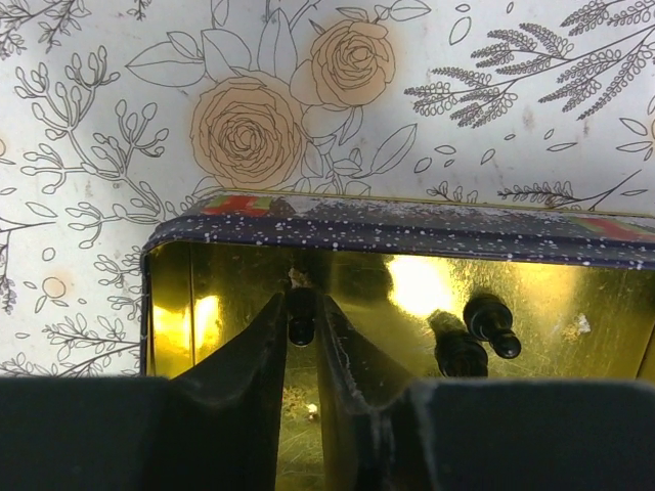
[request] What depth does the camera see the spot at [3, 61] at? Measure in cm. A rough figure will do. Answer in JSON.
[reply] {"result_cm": 14}
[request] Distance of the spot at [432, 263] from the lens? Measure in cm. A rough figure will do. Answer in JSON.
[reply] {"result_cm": 16}
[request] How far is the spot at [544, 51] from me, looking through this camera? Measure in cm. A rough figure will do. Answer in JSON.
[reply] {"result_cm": 14}
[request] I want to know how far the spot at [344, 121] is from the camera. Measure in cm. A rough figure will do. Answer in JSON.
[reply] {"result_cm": 15}
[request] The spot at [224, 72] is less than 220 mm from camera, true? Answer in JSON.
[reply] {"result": true}
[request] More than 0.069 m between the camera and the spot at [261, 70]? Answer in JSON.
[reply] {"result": true}
